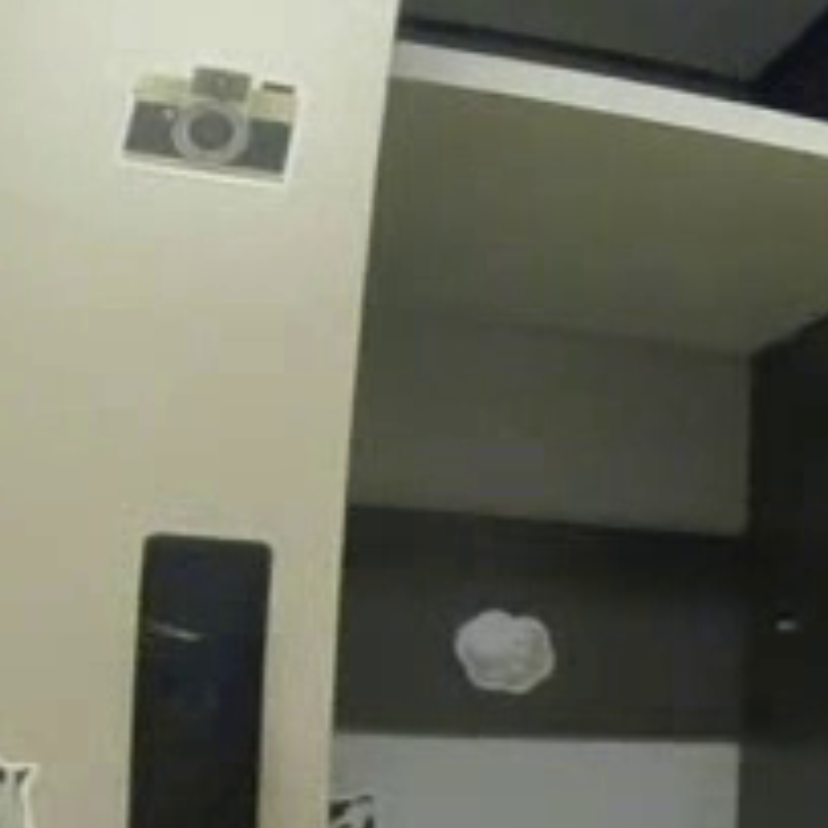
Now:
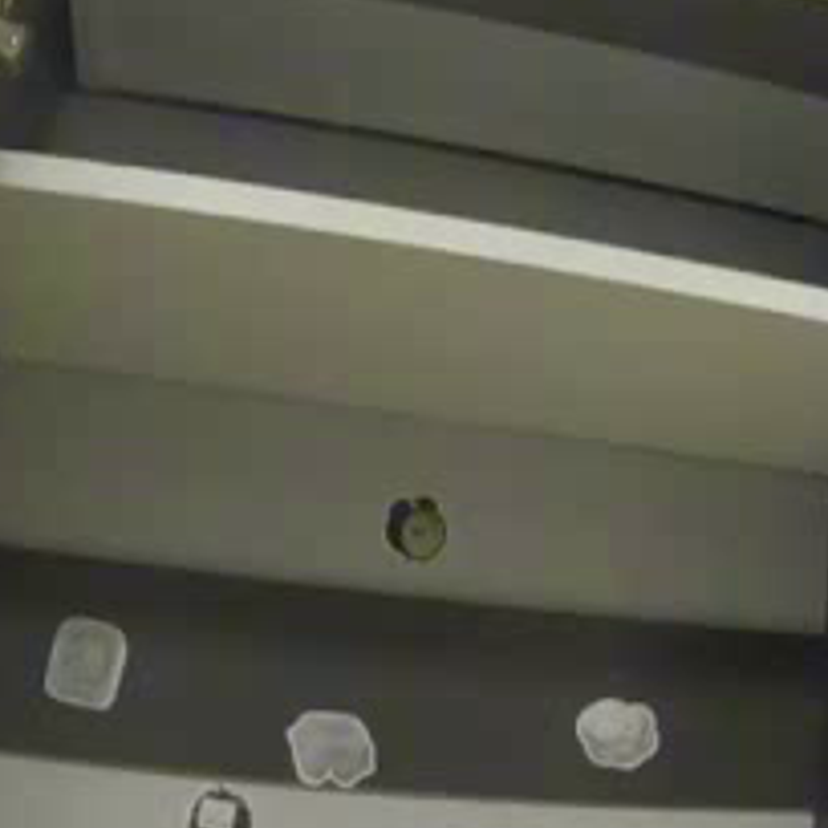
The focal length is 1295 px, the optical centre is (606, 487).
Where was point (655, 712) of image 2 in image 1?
[547, 625]
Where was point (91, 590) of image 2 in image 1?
out of view
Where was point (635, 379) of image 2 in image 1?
[496, 233]
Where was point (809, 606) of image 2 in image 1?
[726, 504]
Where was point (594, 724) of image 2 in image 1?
[478, 641]
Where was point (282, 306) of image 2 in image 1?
hidden
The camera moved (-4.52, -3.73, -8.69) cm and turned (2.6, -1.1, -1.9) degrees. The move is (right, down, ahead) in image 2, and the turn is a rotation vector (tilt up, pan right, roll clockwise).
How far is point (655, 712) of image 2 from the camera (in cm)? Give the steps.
In image 1: (547, 625)
Lens distortion: too large to triangulate
Depth ≈ 74.6 cm
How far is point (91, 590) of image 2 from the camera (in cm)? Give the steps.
In image 1: out of view, so can't triangulate
Depth ≈ 66.1 cm
